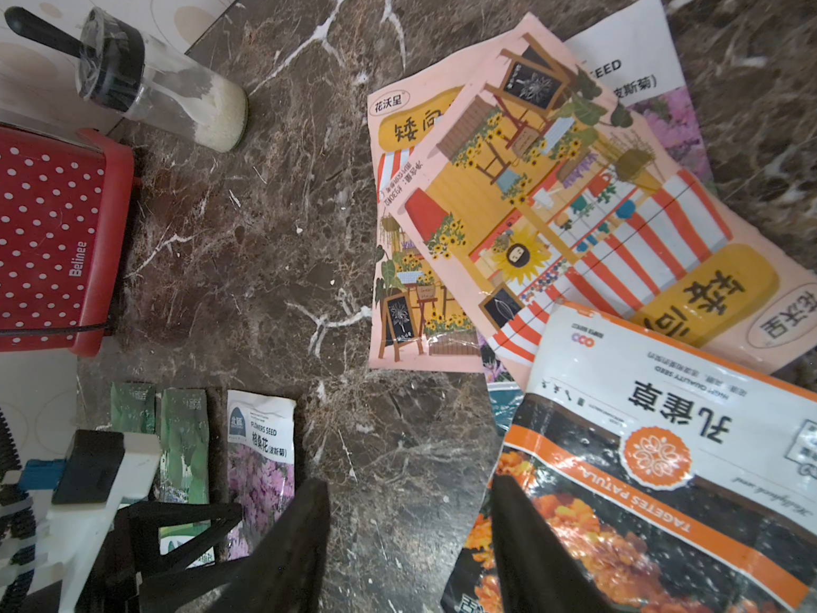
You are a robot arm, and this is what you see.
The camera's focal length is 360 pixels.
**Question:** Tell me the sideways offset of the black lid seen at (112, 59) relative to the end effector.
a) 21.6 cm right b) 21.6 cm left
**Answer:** b

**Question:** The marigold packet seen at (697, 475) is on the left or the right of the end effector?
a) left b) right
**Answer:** b

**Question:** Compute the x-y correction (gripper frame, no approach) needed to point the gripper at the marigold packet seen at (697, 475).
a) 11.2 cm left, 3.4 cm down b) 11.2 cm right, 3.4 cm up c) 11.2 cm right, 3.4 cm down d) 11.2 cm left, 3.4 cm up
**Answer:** c

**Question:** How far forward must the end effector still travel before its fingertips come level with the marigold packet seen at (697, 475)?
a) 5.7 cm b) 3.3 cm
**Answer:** b

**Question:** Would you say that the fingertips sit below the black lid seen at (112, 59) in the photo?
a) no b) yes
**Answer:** b

